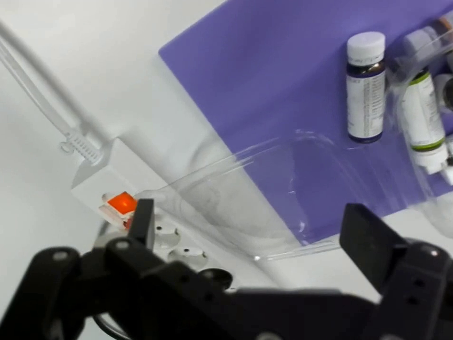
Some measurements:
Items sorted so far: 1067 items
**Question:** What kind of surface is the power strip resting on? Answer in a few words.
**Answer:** A white surface

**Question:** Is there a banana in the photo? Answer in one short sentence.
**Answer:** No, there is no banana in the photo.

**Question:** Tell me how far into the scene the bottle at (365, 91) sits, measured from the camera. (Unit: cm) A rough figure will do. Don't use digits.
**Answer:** Twenty-five centimetres.

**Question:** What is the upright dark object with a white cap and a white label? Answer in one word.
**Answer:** Bottle

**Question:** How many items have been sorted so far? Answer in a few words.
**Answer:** 1067 items

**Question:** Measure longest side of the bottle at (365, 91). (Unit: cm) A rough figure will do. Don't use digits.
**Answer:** Nine centimetres.

